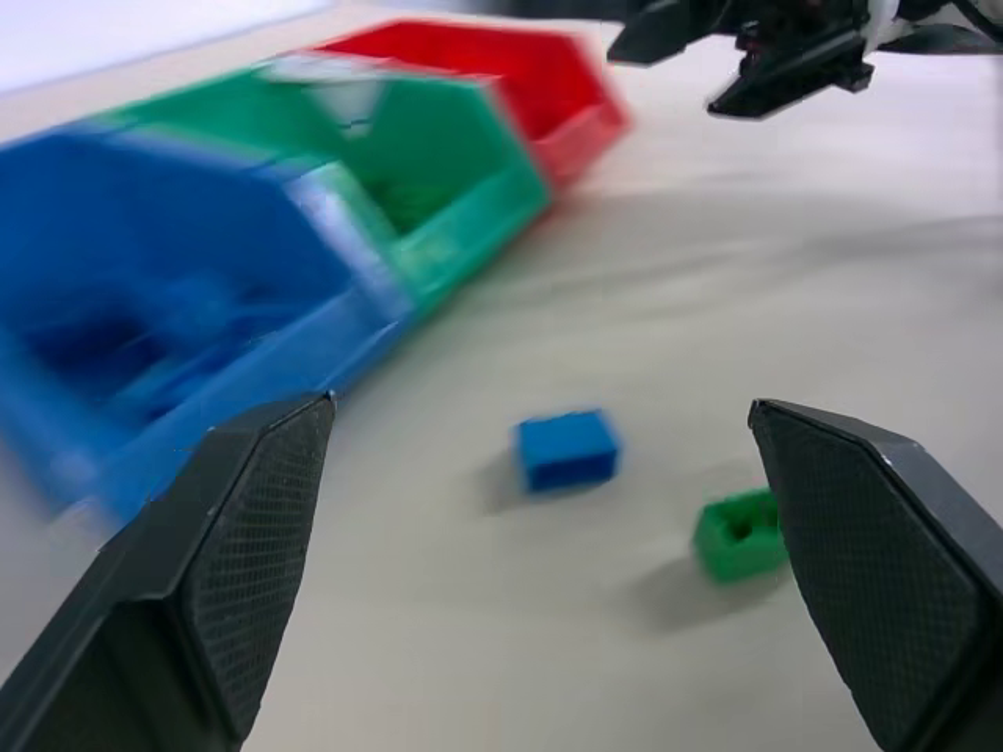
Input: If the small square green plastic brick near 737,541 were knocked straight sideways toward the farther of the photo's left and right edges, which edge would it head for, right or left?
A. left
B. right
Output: A
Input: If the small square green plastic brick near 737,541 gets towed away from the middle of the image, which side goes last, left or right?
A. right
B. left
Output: B
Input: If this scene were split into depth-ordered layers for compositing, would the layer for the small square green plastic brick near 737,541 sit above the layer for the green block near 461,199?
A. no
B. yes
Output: B
